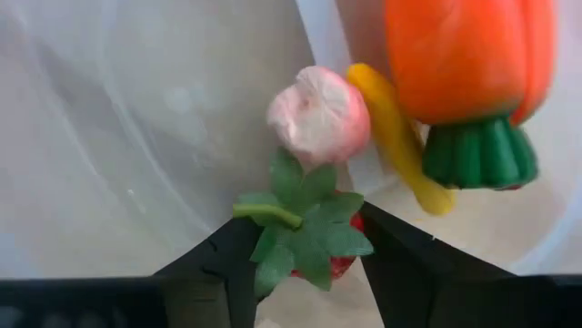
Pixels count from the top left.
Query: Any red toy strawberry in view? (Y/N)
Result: Y
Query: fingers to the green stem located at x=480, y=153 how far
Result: Around 2.2 inches to the green stem located at x=480, y=153.
